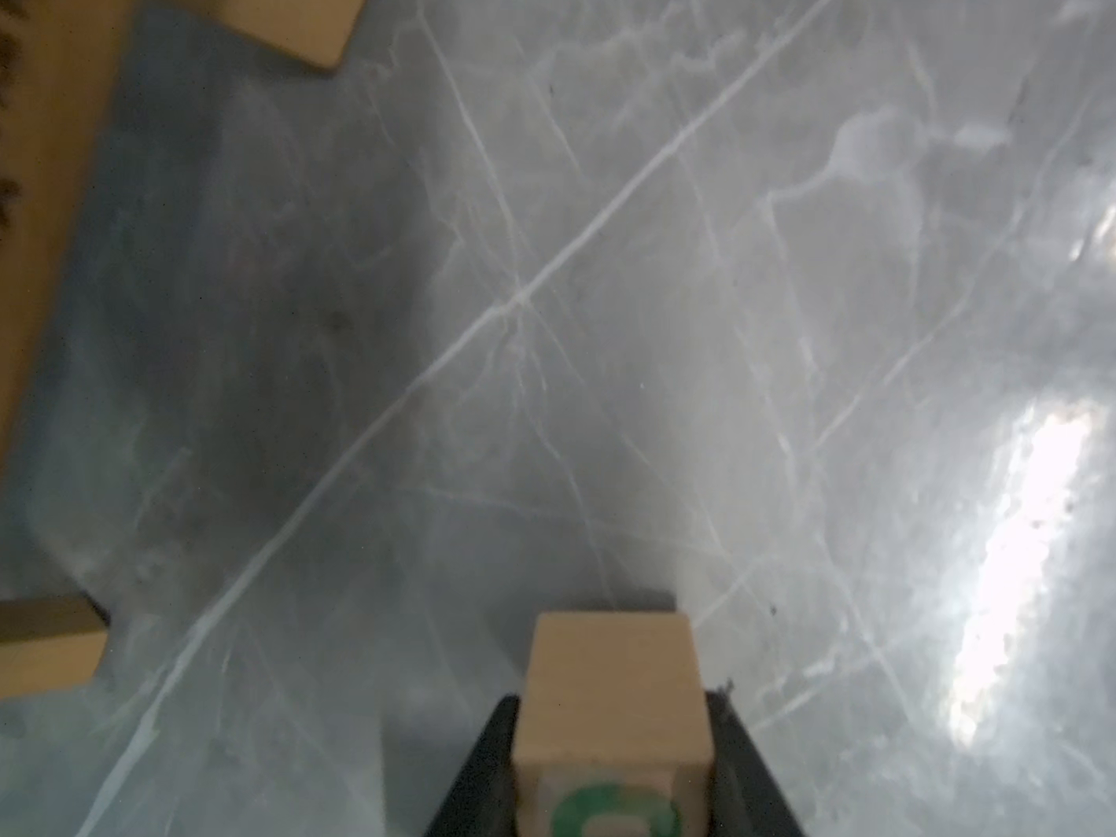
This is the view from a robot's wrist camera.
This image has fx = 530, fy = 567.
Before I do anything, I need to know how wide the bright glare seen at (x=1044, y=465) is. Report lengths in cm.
1.1 centimetres
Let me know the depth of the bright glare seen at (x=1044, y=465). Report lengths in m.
0.090 metres
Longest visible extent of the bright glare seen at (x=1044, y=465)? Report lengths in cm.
6.3 centimetres
